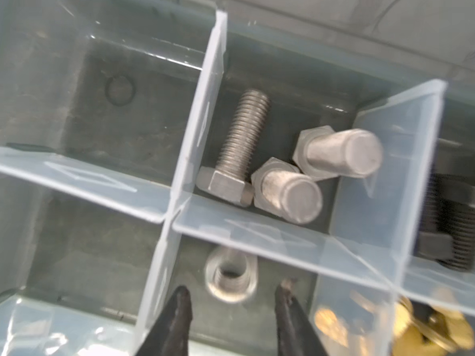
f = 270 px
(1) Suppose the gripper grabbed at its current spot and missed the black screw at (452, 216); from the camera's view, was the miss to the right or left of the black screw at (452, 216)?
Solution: left
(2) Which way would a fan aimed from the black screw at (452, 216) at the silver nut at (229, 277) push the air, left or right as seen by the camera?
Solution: left
